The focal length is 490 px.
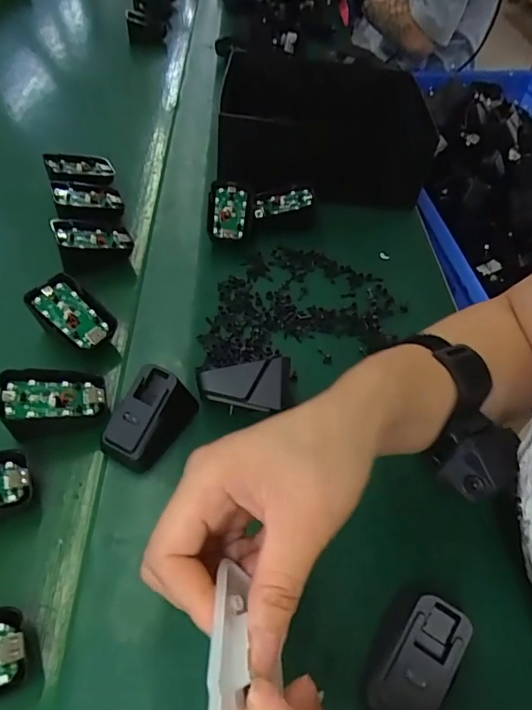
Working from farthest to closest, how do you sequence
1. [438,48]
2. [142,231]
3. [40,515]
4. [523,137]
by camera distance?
1. [438,48]
2. [523,137]
3. [142,231]
4. [40,515]

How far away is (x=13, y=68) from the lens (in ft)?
4.049

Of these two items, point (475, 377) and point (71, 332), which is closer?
point (475, 377)

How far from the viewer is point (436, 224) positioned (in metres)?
0.560

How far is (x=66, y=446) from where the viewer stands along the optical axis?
350 millimetres

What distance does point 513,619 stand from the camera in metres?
0.280

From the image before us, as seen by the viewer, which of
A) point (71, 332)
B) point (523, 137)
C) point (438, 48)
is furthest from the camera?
point (438, 48)

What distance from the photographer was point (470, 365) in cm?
28.0

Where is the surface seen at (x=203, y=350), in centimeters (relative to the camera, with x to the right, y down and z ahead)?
(-5.1, -0.4, 40.3)

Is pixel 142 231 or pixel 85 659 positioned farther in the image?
pixel 142 231

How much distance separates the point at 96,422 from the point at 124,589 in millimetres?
118

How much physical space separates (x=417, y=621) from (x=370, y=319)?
25.2 centimetres

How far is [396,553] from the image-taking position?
30.3 centimetres

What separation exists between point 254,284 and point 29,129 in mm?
1461

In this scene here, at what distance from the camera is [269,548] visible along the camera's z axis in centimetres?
19.4

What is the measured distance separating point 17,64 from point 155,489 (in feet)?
4.396

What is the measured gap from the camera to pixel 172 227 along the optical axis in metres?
0.501

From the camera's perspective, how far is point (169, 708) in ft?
0.853

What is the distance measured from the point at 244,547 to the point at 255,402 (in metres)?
0.127

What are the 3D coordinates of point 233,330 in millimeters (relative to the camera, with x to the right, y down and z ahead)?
(-28, -21, 422)

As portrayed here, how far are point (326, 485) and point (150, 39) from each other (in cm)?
79.3

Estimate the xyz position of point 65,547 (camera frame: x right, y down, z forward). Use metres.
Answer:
(-0.126, 0.121, 0.308)

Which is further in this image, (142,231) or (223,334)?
(142,231)
